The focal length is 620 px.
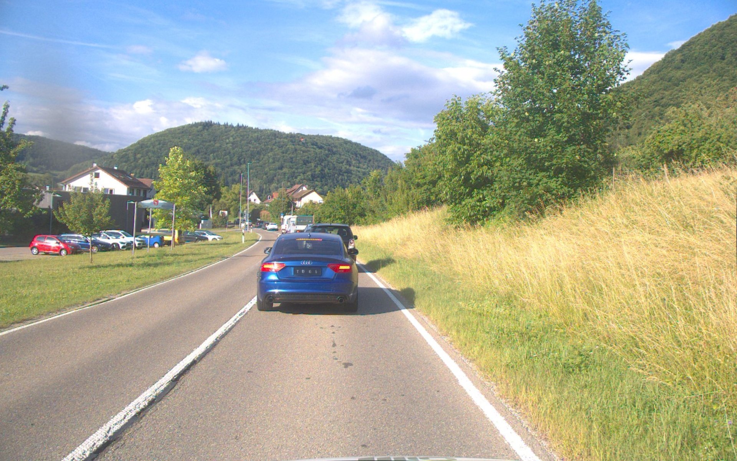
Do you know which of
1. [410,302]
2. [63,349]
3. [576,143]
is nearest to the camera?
[63,349]

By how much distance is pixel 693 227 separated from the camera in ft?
35.6

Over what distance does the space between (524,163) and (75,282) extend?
15.2 meters

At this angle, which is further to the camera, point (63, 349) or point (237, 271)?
point (237, 271)

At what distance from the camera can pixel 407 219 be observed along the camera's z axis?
4203 cm

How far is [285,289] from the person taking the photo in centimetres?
1024

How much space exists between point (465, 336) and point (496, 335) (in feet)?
1.90

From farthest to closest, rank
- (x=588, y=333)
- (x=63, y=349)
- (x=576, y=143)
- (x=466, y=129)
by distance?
(x=466, y=129) → (x=576, y=143) → (x=588, y=333) → (x=63, y=349)

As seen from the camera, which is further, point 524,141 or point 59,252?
point 59,252

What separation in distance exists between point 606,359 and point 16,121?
23462mm

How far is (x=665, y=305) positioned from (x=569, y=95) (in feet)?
47.5

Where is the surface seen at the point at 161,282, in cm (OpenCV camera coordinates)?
(-594, 146, 1726)

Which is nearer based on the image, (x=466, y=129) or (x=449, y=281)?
(x=449, y=281)

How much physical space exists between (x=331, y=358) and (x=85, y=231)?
28681 mm

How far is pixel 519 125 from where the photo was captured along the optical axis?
21150 mm

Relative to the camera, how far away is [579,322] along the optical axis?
29.6ft

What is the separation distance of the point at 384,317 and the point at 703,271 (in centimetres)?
492

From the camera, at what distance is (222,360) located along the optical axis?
7052mm

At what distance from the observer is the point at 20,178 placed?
2218 centimetres

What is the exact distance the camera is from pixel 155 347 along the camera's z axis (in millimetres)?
7787

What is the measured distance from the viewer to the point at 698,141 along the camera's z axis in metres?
40.6

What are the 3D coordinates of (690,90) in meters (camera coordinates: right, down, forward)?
(38.81, -16.01, 76.16)

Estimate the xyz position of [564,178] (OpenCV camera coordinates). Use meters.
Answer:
(6.39, -1.56, 20.84)
